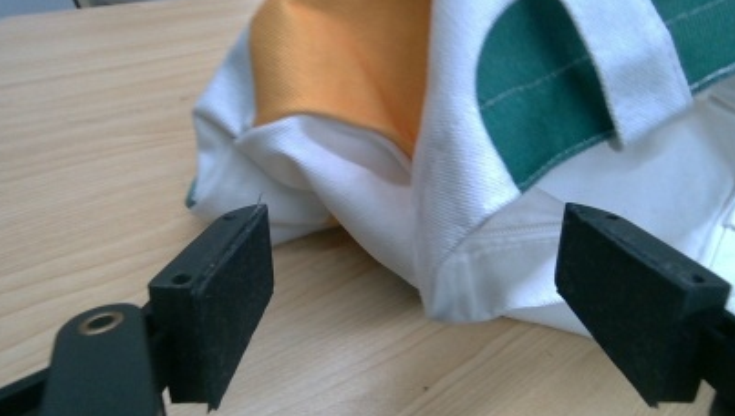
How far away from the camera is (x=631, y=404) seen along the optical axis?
17.7 centimetres

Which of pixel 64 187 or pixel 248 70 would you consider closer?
pixel 248 70

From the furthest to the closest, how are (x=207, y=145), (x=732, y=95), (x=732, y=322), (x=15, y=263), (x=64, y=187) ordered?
(x=732, y=95) → (x=64, y=187) → (x=15, y=263) → (x=207, y=145) → (x=732, y=322)

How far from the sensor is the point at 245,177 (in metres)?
0.188

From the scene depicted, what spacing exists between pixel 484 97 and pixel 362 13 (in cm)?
7.4

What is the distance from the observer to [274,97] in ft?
0.473

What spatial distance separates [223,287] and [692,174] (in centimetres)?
32.5

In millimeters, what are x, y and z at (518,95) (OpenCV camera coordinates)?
(44, -32, 112)

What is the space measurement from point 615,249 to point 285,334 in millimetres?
154

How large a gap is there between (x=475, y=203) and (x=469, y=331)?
0.360 ft

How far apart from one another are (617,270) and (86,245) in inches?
9.73

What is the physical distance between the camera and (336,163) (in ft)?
0.499

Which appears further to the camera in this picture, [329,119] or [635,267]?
[329,119]

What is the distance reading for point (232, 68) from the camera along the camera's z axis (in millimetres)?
166

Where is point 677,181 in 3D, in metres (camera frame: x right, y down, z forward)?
(0.215, -0.018, 0.268)

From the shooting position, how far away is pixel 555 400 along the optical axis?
176 mm

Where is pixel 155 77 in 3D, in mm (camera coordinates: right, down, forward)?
(-178, -110, 333)

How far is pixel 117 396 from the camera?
0.049 meters

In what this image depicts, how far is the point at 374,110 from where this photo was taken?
0.511 feet

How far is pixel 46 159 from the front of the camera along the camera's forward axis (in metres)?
0.259

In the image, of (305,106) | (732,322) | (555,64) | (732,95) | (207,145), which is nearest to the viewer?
(732,322)

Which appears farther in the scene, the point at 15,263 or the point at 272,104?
the point at 15,263

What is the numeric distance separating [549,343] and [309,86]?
6.51 inches
